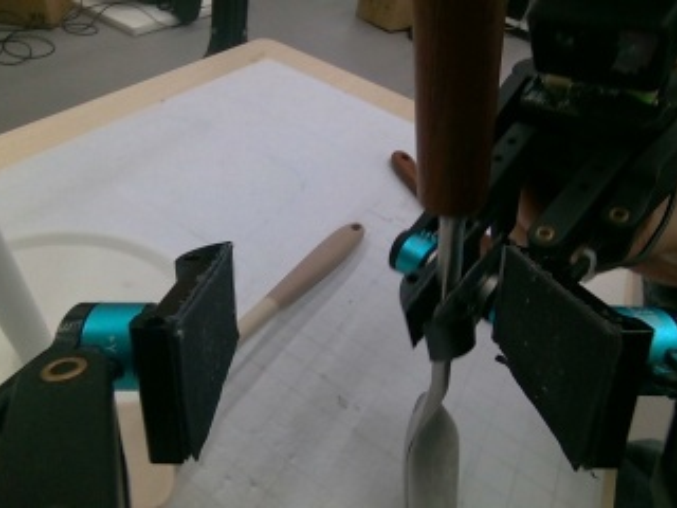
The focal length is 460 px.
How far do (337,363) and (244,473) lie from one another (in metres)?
0.093

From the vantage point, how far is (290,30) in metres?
2.385

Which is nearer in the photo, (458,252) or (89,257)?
(458,252)

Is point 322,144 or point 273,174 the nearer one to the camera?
point 273,174

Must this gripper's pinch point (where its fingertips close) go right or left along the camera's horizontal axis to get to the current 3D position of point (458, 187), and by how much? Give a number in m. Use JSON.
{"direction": "right", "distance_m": 0.021}

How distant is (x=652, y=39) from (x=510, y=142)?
52 mm

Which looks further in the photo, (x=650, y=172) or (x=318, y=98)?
(x=318, y=98)

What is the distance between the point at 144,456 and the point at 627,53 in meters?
0.269

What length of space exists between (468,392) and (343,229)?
6.27 inches

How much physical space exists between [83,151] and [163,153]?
70mm

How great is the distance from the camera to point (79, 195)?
37.1 centimetres

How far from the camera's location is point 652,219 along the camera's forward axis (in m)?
0.177

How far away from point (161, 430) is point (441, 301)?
0.093 metres

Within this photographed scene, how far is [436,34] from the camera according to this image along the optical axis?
7.4cm

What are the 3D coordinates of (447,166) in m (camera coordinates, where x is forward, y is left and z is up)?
(0.094, -0.022, 0.018)

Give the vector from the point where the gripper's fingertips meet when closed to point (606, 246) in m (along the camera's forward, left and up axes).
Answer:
(0.038, -0.081, 0.010)

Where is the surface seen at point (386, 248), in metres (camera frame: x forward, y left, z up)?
(0.405, -0.041, 0.005)

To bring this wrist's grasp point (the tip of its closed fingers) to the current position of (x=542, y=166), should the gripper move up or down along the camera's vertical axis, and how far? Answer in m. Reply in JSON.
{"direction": "up", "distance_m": 0.041}

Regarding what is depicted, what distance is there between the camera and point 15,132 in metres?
0.423

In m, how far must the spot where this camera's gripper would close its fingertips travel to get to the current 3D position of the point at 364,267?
0.270

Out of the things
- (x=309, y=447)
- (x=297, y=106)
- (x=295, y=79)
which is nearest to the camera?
(x=309, y=447)

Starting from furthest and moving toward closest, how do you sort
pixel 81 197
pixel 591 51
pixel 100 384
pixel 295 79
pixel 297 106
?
pixel 295 79 > pixel 297 106 > pixel 81 197 > pixel 591 51 > pixel 100 384

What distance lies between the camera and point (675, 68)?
0.164m

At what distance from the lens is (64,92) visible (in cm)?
156.7

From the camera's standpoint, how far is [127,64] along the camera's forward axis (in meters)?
1.789

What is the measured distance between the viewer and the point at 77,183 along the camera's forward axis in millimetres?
381

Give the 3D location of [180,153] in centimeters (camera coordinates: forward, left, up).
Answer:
(43.9, 15.3, 9.7)
